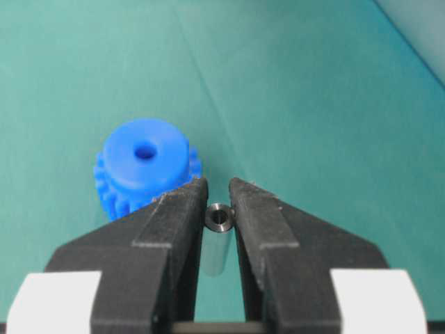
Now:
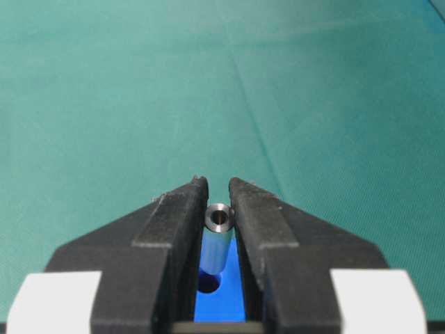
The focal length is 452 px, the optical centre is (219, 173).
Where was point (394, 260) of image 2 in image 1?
[310, 155]
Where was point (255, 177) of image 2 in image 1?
[194, 99]
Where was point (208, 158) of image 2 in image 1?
[153, 87]
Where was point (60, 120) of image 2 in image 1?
[24, 63]
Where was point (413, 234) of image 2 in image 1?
[326, 136]
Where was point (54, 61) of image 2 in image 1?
[18, 19]
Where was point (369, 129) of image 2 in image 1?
[291, 62]
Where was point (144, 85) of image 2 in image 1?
[98, 35]
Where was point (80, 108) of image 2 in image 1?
[42, 53]
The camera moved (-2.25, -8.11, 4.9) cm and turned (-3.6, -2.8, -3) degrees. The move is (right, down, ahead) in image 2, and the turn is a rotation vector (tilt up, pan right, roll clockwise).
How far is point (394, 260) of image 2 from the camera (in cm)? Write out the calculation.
In image 1: (310, 155)
Lens distortion: small
With the camera's turn undone = (310, 155) rotated by (3.6, 2.8, 3) degrees = (335, 132)
Shift in y = 132 - 260 = -128 px
Pixels from centre = 132 - 173 = -41 px
Depth = (focal length × move down - pixels from centre × move ahead) / shift = (452 × (-8.11) - (-41) × 4.9) / (-128) = (-3665.72 - (-200.9)) / (-128) = -3464.82 / (-128) = 27.1 cm
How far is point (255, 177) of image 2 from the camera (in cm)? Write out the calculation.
In image 1: (194, 99)
Lens distortion: small
With the camera's turn undone = (194, 99) rotated by (3.6, 2.8, 3) degrees = (221, 69)
Shift in y = 69 - 177 = -108 px
Pixels from centre = 69 - 173 = -104 px
Depth = (focal length × move down - pixels from centre × move ahead) / shift = (452 × (-8.11) - (-104) × 4.9) / (-108) = (-3665.72 - (-509.6)) / (-108) = -3156.12 / (-108) = 29.2 cm
